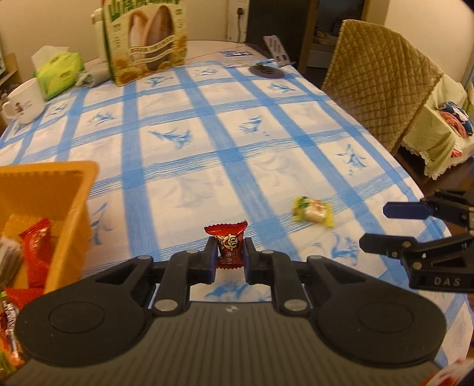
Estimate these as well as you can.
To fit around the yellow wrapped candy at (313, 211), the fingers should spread 0.024 metres.
